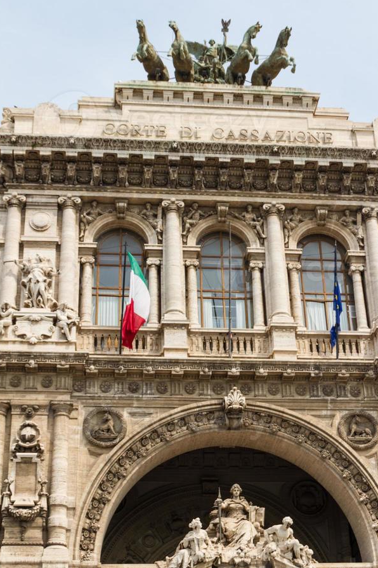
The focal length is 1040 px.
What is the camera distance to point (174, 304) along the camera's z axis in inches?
1040

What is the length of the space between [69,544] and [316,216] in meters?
11.2

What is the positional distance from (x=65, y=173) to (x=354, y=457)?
35.1 ft

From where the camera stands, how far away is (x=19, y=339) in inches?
993

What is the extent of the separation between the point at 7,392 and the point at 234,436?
5.60 metres

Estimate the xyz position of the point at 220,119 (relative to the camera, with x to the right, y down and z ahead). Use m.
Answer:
(0.90, -4.72, 29.76)

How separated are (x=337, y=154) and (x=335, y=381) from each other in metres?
6.54

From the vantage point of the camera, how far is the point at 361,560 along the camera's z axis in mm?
25223

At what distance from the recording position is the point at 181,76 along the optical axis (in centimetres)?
3111

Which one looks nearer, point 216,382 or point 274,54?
point 216,382

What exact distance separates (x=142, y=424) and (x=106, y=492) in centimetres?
184

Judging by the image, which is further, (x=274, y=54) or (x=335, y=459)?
(x=274, y=54)

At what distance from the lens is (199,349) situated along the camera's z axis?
85.7 ft

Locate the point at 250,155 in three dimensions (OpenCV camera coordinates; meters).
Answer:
(1.68, -3.50, 28.25)

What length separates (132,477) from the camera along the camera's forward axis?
24475mm

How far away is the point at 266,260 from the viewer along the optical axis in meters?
27.7

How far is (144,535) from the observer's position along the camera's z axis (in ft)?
91.0

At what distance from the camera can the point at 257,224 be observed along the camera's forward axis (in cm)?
2815

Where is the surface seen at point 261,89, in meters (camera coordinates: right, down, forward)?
(2.13, -5.68, 30.38)

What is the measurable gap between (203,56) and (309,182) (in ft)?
20.0
